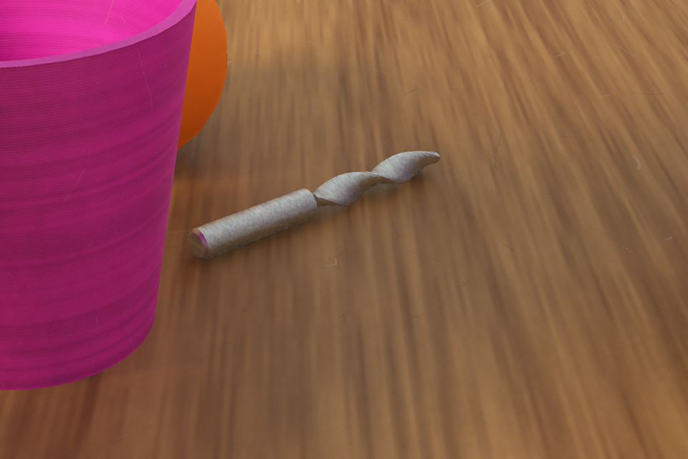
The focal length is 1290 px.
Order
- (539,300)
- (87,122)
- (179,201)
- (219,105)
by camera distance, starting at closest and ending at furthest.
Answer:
1. (87,122)
2. (539,300)
3. (179,201)
4. (219,105)

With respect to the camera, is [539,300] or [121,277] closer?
[121,277]

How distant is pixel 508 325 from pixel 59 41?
0.126 metres

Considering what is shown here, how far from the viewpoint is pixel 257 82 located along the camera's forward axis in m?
0.430

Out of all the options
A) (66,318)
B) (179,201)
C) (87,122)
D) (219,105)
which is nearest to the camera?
(87,122)

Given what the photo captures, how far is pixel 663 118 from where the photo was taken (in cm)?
41.3

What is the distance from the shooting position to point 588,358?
11.57 inches

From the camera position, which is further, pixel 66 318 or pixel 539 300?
pixel 539 300

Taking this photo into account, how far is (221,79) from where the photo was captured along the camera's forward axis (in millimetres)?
359

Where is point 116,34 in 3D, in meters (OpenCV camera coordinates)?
(-0.053, -0.045, 0.298)

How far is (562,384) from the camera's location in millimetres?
285

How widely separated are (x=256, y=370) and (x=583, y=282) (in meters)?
0.090

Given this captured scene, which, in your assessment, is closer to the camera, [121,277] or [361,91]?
[121,277]

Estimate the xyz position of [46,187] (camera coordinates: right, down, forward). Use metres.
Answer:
(-0.057, -0.008, 0.247)

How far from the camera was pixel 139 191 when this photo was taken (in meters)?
0.264

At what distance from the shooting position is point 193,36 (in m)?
0.342

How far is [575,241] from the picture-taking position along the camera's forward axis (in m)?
0.342

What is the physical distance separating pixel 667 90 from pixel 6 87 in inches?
10.45

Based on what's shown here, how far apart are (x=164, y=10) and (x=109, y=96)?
47 millimetres

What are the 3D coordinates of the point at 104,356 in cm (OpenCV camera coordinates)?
(-5.2, 2.8, 28.2)

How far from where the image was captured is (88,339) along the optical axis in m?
0.276

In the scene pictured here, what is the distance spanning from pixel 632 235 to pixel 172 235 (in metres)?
0.123

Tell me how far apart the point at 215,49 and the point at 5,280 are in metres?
0.115
